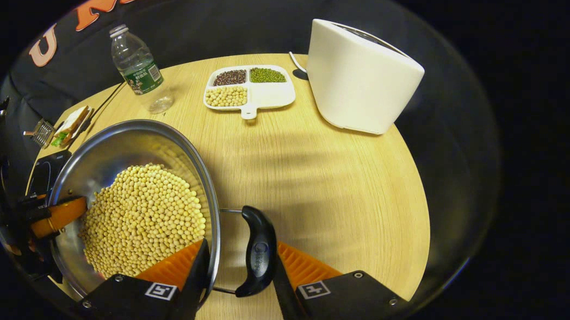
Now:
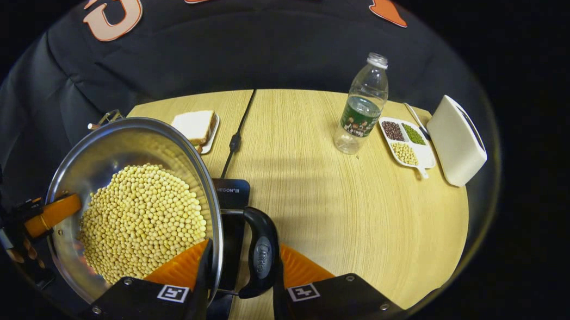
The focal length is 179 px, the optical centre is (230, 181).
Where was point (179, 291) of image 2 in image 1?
on the gripper
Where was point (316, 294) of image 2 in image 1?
on the gripper
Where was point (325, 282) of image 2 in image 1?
on the gripper
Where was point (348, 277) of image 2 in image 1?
on the gripper
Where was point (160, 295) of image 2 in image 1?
on the gripper
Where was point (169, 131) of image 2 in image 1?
on the gripper
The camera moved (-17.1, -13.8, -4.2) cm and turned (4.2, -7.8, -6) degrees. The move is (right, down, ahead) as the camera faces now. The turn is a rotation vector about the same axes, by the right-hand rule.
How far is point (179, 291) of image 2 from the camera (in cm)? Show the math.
Match in image 1: it moves with the camera, so can't triangulate
Depth ≈ 7.1 cm
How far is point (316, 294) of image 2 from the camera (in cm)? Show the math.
Match in image 1: it moves with the camera, so can't triangulate
Depth ≈ 6.2 cm
